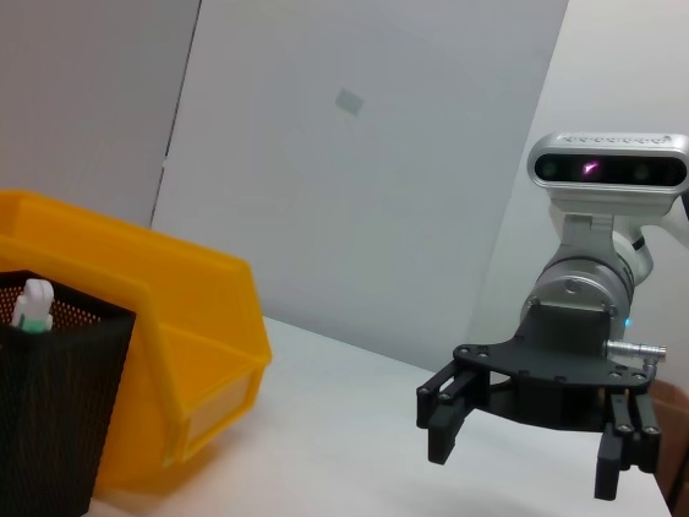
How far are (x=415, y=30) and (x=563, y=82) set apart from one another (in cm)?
180.6

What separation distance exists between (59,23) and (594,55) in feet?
6.95

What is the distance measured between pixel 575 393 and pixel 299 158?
0.54m

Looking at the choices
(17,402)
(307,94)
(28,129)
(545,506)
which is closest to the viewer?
(17,402)

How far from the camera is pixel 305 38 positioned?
84.1cm

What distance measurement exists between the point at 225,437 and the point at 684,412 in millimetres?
2047

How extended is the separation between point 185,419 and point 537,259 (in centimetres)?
252.9

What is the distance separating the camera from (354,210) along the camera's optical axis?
854 millimetres

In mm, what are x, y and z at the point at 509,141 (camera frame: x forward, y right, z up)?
(818, 181, 128)

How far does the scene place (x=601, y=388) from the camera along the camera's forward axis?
0.38m

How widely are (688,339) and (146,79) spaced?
6.988 feet

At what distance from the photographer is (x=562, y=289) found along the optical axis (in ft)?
1.42

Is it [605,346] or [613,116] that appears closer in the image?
[605,346]

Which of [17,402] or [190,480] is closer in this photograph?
[17,402]

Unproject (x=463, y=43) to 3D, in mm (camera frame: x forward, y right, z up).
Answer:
(811, 128, 233)

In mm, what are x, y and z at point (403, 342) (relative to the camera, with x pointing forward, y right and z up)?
(863, 68, -97)

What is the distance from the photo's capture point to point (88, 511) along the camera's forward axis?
1.276 feet

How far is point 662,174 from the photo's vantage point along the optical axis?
0.39 meters

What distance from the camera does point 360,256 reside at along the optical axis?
86.0 cm

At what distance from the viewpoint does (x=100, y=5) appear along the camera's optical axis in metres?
0.69

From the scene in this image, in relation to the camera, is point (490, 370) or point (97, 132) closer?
point (490, 370)

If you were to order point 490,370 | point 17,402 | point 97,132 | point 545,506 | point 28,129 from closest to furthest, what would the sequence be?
point 17,402 < point 490,370 < point 545,506 < point 28,129 < point 97,132

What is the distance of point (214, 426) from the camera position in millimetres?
451
